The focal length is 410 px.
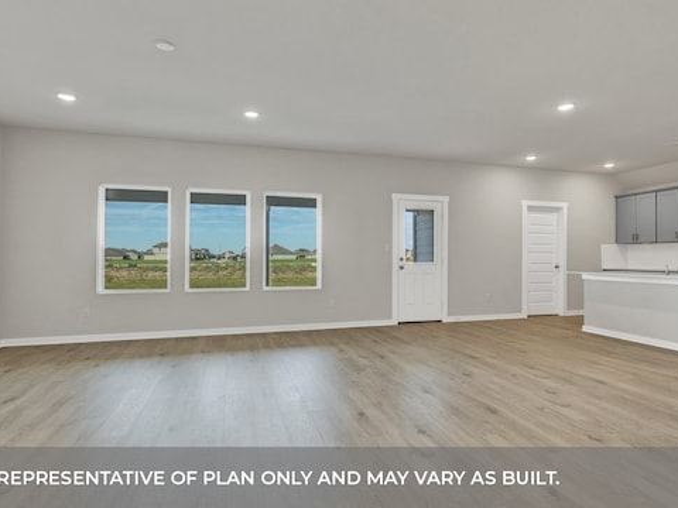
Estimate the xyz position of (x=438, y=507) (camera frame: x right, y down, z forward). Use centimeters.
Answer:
(46, 116, 185)

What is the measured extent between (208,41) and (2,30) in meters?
1.48

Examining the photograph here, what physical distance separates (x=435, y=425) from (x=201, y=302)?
431 centimetres

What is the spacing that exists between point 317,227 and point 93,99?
3.30m

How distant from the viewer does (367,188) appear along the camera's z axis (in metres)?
6.83

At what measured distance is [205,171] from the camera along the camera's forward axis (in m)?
6.17

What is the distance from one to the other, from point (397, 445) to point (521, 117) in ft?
13.8

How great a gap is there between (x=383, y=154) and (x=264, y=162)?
1.94 m

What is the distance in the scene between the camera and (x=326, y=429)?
2.72m

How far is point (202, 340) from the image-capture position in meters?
5.71

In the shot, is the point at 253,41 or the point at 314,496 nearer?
the point at 314,496

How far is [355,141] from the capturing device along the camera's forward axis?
19.9ft

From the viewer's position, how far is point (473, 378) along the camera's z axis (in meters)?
3.84

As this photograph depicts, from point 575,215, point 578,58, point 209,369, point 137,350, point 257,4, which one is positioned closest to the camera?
point 257,4

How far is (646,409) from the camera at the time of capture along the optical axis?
298cm

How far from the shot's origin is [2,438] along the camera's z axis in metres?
2.70

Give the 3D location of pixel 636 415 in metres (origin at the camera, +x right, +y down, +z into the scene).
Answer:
(2.16, 1.17, 2.88)

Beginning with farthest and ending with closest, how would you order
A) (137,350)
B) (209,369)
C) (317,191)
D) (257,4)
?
(317,191) > (137,350) > (209,369) > (257,4)

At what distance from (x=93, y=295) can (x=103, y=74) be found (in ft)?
10.3

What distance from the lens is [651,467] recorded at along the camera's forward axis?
7.04ft

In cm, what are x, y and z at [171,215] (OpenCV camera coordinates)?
(-239, -56, 604)

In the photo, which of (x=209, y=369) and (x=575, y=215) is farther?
(x=575, y=215)

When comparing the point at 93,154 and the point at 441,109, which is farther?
the point at 93,154
